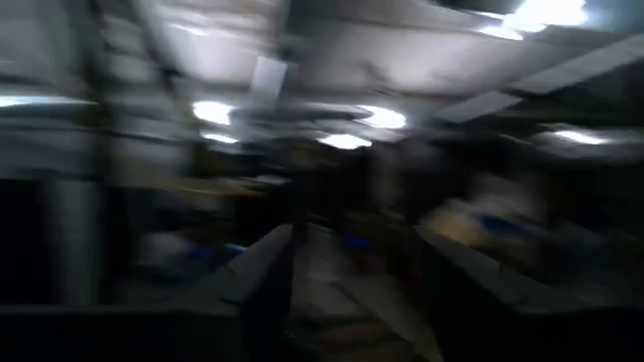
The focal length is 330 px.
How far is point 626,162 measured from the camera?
8.655ft

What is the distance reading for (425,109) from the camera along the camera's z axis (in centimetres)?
327.9

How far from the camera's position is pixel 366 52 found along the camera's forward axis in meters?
2.718

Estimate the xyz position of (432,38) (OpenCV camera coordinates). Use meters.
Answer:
(0.841, -1.119, 2.537)

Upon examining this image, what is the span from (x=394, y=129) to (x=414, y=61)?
813mm

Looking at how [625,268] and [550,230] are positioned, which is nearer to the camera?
[625,268]

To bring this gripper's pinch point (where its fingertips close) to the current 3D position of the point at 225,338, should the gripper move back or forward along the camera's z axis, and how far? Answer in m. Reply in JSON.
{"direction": "back", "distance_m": 0.055}

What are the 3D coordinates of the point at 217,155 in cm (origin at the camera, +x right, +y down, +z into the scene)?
(-103.6, -26.4, 319.1)

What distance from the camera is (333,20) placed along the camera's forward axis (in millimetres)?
2467

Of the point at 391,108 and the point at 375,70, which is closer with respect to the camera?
the point at 375,70

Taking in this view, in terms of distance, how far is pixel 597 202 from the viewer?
259.0 cm

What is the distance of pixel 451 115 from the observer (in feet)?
10.575

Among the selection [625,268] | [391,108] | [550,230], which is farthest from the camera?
[391,108]

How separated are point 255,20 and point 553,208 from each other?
111.78 inches

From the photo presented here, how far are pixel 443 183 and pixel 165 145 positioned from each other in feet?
8.241

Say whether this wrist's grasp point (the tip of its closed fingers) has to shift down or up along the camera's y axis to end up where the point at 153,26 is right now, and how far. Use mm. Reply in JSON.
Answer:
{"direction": "up", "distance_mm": 1173}

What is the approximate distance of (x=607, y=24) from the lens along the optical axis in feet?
6.833

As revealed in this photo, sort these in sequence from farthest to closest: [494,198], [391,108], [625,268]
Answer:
[391,108] → [494,198] → [625,268]

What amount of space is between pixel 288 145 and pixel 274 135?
17.8 cm

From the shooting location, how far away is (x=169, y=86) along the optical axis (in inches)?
105.27

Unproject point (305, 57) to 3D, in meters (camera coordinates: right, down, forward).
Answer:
(-0.159, -1.060, 2.781)

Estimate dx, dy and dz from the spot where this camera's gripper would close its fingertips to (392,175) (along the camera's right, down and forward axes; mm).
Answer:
(676, -88, 3166)

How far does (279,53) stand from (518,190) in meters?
2.405

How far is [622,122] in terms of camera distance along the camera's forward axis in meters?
2.700

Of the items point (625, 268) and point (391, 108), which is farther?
point (391, 108)

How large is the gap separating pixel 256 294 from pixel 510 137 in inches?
138.13

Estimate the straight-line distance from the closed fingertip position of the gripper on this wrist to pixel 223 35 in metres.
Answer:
2.794
